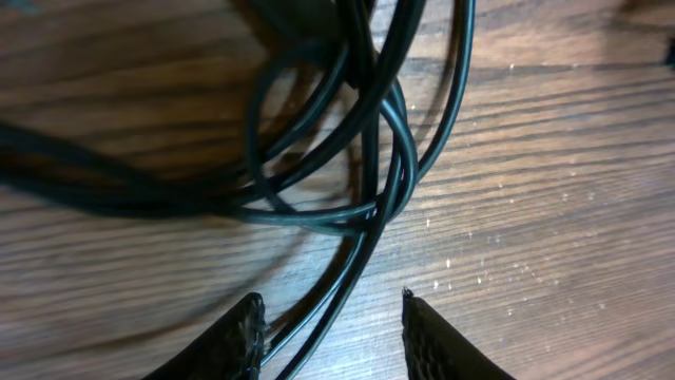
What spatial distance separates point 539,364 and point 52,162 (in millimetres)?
225

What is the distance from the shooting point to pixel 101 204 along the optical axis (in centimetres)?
9.7

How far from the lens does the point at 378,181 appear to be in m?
0.115

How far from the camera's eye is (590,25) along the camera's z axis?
0.109 m

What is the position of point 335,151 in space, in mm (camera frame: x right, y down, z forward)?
(-1, -11, 100)

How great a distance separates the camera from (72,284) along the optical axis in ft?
0.349

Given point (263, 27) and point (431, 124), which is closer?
point (263, 27)

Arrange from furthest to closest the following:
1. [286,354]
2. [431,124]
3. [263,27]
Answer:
[286,354], [431,124], [263,27]

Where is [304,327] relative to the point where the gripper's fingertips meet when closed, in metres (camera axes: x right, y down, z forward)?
(-0.012, 0.020, 0.038)

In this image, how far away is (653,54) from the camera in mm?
118

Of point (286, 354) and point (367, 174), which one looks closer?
point (367, 174)

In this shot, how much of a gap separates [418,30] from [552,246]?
109 millimetres

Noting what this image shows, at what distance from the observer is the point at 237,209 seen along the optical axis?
0.106m

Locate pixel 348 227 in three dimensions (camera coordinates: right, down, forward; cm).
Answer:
(0.3, 1.2, 11.5)

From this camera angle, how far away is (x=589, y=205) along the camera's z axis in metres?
0.140

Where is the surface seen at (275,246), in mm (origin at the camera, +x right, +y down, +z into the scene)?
(-21, 19, 117)

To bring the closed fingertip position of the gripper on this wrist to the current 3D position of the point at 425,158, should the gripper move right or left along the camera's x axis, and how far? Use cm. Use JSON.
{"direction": "right", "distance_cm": 3.0}

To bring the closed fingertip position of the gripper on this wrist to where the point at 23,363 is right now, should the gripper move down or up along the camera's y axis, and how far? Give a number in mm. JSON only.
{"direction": "down", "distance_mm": 24}

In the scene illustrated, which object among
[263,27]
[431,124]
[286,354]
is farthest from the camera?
[286,354]

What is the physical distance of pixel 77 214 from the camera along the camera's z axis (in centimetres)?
9.8

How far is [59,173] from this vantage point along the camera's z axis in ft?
0.305

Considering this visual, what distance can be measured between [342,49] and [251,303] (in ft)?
0.231

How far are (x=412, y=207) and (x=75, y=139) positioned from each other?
0.104 m

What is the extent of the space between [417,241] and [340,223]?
33 millimetres

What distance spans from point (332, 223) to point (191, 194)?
1.75 inches

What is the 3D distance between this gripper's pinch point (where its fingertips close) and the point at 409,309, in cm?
2.1

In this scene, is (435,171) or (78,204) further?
(435,171)
